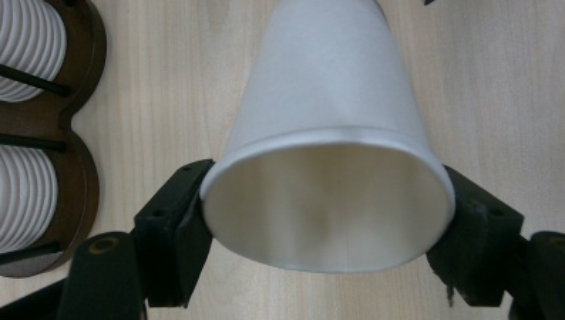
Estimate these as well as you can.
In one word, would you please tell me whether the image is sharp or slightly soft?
Soft
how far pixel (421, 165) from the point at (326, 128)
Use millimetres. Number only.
22
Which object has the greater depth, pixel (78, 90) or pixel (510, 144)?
pixel (78, 90)
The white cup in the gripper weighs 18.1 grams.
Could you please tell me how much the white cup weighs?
The white cup weighs 18.1 grams.
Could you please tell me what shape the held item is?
A tapered, hollow cone shape
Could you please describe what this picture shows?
A black gripper holds a white cup over a light wood-grain surface, with a dark brown rack of white, ridged round items at the left.
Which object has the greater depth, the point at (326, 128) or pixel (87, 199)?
pixel (87, 199)
